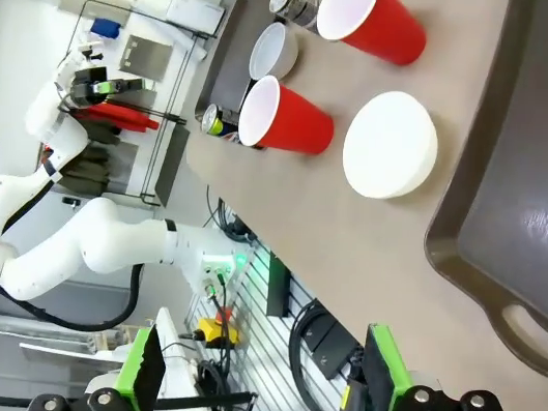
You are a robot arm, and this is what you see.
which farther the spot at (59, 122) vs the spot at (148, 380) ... The spot at (59, 122)
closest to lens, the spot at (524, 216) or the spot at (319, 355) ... The spot at (524, 216)
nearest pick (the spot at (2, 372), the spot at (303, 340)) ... The spot at (303, 340)
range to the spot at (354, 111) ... 0.487 meters
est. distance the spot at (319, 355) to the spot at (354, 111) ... 0.417 meters
